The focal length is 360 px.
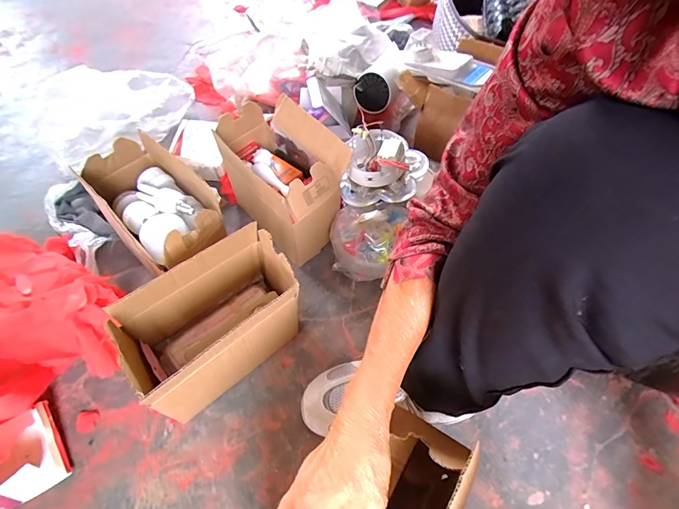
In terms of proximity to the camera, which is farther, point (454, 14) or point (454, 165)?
point (454, 14)

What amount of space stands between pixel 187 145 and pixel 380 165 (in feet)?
1.252

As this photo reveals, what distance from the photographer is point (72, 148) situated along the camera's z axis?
2.192ft

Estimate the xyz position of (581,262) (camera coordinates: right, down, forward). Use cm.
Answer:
(11.2, 0.4, 16.7)

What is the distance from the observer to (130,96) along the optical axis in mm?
732

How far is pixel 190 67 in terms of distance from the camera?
37.91 inches

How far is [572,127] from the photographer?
17.6cm

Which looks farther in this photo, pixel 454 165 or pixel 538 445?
pixel 538 445

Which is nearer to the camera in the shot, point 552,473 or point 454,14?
point 552,473

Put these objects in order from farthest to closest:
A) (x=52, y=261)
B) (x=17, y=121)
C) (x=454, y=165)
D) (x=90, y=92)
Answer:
(x=17, y=121) > (x=90, y=92) > (x=52, y=261) > (x=454, y=165)

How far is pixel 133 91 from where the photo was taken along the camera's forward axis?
74.0cm

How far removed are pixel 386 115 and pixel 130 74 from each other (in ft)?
1.718

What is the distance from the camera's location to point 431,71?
0.685 metres

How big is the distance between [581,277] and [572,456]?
1.525 ft

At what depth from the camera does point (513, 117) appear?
23.1 centimetres

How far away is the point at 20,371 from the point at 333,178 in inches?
19.19

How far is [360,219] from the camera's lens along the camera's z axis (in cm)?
55.7

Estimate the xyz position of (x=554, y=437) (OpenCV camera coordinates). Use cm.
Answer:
(30.0, 25.5, 50.3)

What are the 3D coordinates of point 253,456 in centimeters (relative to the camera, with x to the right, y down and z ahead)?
(-11.2, 26.5, 47.3)

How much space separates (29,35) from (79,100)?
1.726 ft

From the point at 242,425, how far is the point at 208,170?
45.6 cm

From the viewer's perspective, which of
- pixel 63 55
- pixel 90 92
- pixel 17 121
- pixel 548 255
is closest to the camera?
pixel 548 255

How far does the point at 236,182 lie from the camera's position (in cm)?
59.9
